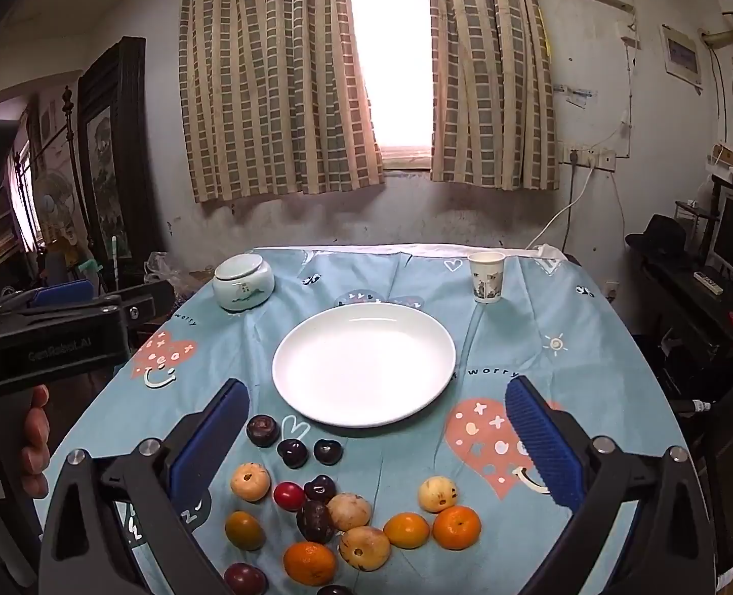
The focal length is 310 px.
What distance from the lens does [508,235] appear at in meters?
1.15

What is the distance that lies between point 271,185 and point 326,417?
3.595ft

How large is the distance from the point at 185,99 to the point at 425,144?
1.09 metres

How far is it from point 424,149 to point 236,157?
0.77 m

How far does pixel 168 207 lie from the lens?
141.4 centimetres

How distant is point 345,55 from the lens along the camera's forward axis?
32.98 inches

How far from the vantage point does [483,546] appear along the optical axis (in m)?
0.21

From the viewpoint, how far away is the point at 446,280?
0.63 m

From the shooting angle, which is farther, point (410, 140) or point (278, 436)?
point (410, 140)

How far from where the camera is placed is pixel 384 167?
112.0 cm

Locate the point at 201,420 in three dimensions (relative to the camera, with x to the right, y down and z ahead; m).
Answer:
(-0.050, 0.037, 0.080)

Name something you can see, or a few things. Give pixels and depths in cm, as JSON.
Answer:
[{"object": "fruits", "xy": [337, 517], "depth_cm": 23.5}, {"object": "paper cup", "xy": [486, 278], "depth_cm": 52.6}, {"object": "white plate", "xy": [300, 390], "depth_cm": 40.7}, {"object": "lidded jar", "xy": [243, 283], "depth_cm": 58.0}, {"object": "blue tablecloth", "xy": [584, 325], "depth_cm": 43.1}]

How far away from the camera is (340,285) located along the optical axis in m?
0.66

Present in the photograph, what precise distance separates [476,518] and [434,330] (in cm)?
29.1

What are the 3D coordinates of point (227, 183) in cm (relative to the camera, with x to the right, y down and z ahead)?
(-59.7, -48.1, 116.8)

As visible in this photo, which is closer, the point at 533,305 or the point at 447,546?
the point at 447,546

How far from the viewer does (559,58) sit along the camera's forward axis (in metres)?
0.73

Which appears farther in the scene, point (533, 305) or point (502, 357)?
point (533, 305)
